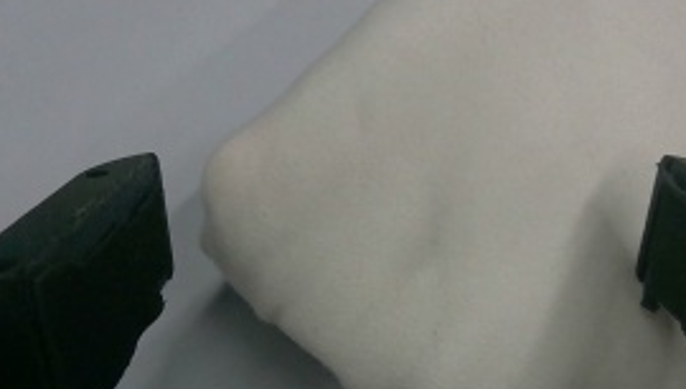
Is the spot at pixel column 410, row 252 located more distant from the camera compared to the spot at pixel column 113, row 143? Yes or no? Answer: No.
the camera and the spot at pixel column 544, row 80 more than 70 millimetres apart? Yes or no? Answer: Yes.
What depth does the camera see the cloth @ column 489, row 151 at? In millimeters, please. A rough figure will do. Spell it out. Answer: Ninety-eight millimetres.
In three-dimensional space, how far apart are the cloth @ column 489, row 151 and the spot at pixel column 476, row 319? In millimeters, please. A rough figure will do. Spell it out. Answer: Thirty-one millimetres.
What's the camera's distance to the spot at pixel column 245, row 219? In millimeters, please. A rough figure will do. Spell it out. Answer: Ninety-two millimetres.
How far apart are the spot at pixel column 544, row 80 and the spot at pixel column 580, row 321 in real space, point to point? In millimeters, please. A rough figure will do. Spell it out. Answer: Forty-nine millimetres.
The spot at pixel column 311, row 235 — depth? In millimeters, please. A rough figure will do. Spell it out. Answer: Eighty-nine millimetres.
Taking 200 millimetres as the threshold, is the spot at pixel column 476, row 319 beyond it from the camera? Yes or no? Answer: No.
